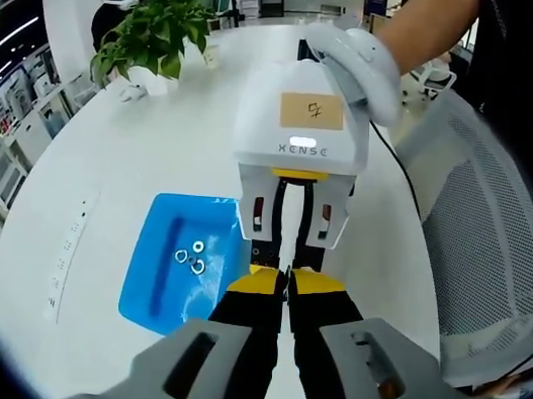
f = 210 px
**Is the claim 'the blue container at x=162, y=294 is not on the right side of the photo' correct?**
yes

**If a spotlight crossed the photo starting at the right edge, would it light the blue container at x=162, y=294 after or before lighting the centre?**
after

